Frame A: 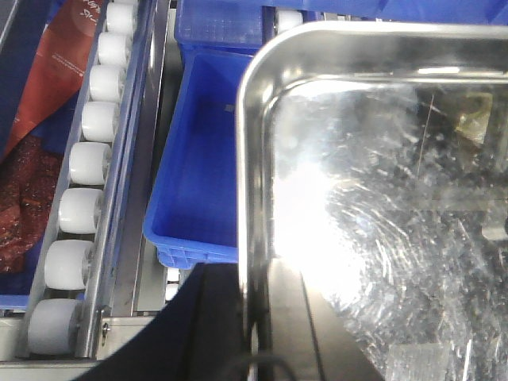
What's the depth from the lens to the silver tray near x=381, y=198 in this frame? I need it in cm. 16.1
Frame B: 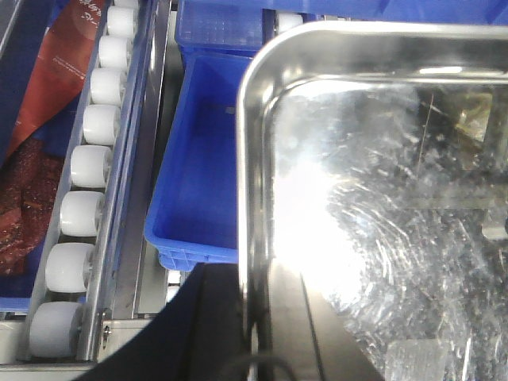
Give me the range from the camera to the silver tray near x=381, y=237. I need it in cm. 15.6
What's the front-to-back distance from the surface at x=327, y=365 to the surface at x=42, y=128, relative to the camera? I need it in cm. 55.9
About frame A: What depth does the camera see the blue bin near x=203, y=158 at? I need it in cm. 85.3
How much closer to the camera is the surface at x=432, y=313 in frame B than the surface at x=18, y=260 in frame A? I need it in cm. 31.4
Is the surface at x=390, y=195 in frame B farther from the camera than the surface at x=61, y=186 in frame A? no
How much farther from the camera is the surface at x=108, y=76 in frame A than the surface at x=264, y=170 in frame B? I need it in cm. 16.5
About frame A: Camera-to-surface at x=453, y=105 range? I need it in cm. 17.3
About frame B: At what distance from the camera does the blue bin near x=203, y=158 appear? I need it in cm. 83.8
